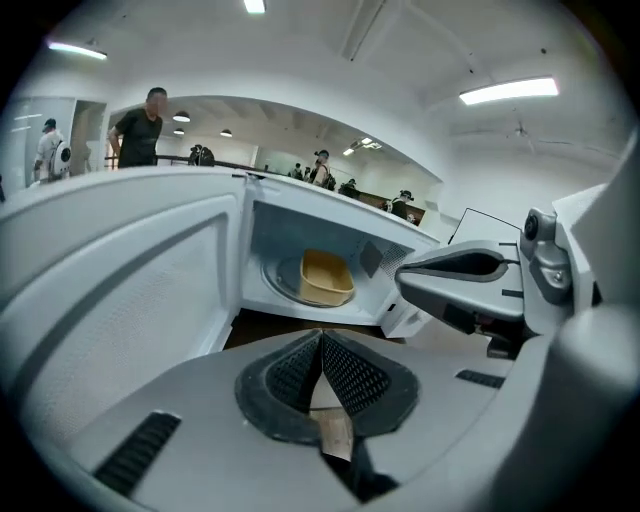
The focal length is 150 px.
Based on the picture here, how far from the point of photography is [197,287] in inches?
5.20

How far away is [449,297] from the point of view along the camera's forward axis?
0.255 feet

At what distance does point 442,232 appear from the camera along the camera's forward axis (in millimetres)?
2594

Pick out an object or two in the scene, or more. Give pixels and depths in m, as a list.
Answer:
- yellow food container (324, 277): 0.387 m

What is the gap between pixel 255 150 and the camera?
3988 millimetres

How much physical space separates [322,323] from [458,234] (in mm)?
3186

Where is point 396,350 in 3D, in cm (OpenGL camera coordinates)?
(3.8, -4.8, -6.4)

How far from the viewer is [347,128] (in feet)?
6.912

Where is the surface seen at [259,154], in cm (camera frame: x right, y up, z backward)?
(-193.5, 319.9, -409.3)

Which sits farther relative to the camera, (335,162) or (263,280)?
(335,162)

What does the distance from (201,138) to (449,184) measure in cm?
710.9

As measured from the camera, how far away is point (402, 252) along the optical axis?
28.3cm

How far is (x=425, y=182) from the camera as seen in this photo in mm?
2978

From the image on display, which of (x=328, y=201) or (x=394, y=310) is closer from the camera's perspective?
(x=328, y=201)

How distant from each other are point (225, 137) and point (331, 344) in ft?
19.567

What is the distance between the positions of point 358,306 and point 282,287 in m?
0.180

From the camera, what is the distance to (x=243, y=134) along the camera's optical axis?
11.975 ft

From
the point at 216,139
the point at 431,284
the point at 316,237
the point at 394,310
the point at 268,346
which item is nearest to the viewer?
the point at 268,346
